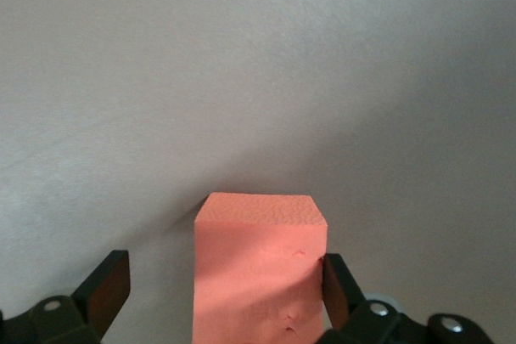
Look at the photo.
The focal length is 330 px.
On which side, left or right, of the fingers is the orange block near x=260, y=266? Reply in plain English.
Should be right.
Does pointing the jaws straight at the orange block near x=260, y=266 require an upward or a downward shift in the gripper camera image? Reply in plain English.
Up, in its own frame.
what depth is the orange block near x=260, y=266 at
[cm] Reply in plain English.
Estimated at 14.5 centimeters.
